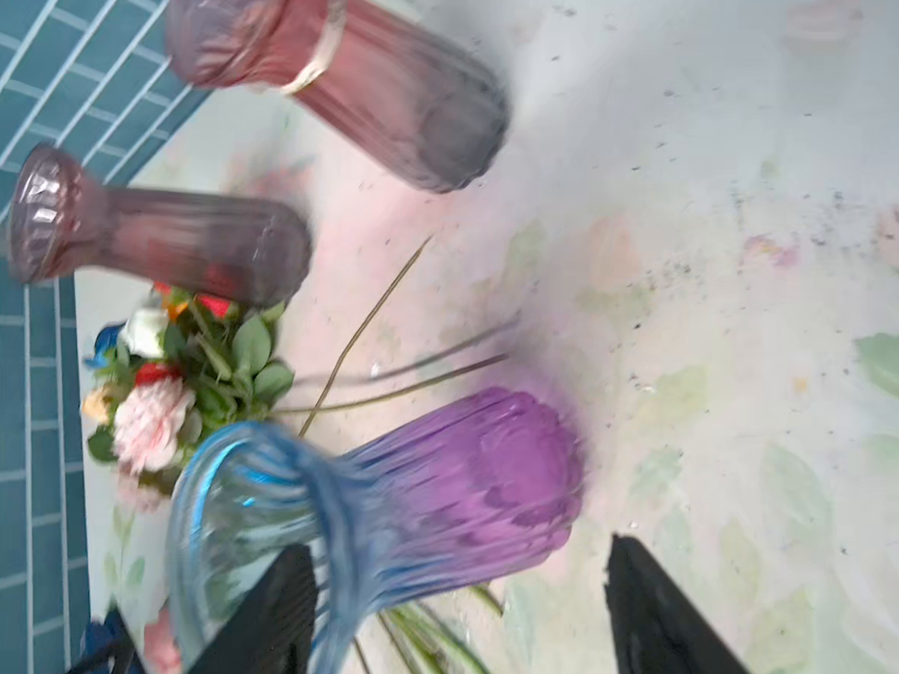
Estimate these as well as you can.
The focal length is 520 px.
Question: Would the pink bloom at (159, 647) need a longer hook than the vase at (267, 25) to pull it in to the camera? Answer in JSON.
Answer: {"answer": "yes"}

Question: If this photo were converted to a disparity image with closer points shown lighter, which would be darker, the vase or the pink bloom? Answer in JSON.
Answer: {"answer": "the pink bloom"}

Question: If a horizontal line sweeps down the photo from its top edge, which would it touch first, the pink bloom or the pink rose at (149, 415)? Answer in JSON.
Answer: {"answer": "the pink rose"}

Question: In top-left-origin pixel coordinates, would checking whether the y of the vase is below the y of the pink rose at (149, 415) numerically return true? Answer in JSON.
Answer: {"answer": "yes"}

